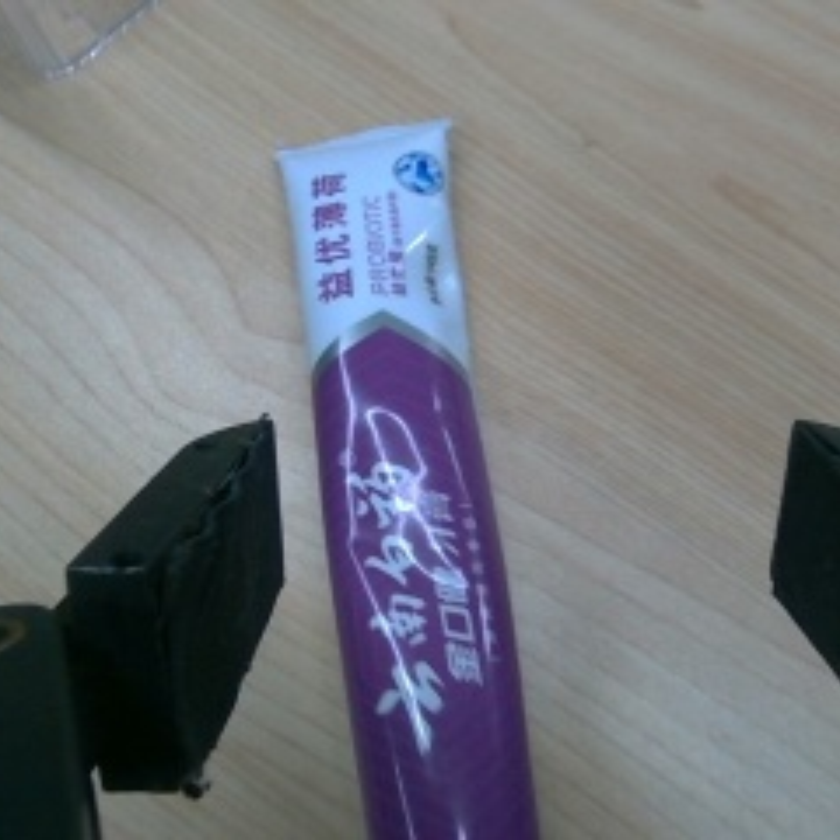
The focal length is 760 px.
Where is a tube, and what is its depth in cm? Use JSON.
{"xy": [411, 526], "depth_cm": 14.9}
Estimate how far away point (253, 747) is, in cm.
15.0
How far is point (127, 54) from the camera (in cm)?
21.2
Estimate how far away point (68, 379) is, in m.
0.176
